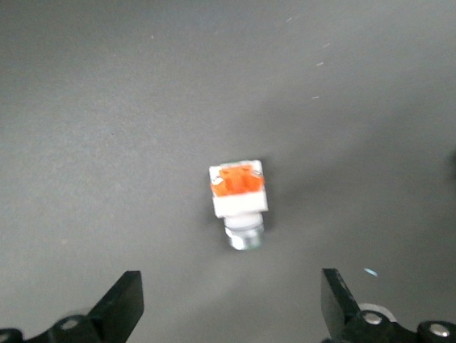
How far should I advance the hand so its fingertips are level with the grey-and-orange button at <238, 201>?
The grey-and-orange button at <238, 201> is 60 mm ahead.
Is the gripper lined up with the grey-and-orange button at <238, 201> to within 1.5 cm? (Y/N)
N.
